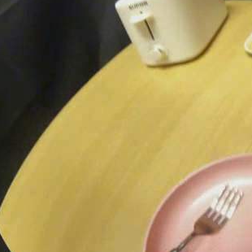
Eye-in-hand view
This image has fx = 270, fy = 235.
Prompt: What's the z-distance of the fork near (178,250) from the camera? A rough figure will do.
Response: 20 centimeters

Prompt: How far is point (241,238) from me, looking through this camera? A rough figure will do.
Response: 20 centimeters

Prompt: Is the toaster near (172,15) further away from the camera than point (206,203)?
Response: yes

Prompt: Camera-wise, point (198,223) or point (67,159), which is closer?
Response: point (198,223)

